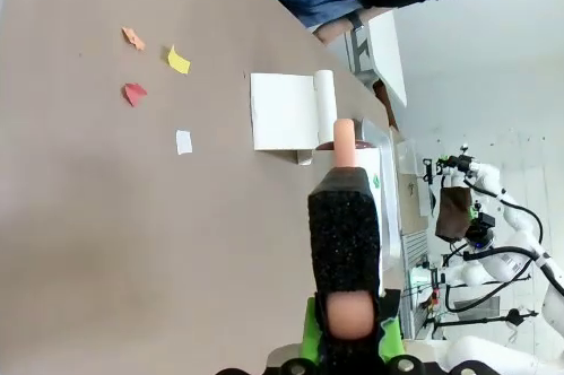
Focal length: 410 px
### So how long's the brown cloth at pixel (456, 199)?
0.146 metres

